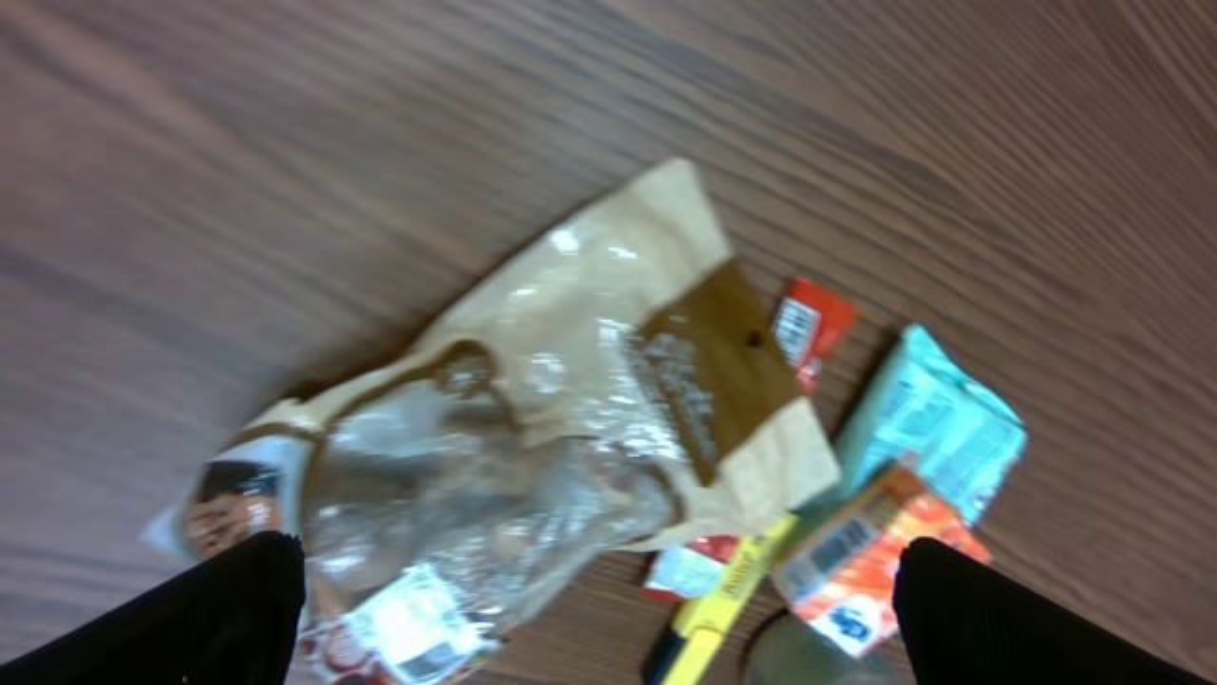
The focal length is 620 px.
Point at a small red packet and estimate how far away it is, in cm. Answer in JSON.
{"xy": [812, 320], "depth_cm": 25.7}
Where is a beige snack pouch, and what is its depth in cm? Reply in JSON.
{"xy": [584, 425], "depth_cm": 22.7}
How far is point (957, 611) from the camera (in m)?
0.078
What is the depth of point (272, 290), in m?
0.218
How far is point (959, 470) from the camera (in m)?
0.263
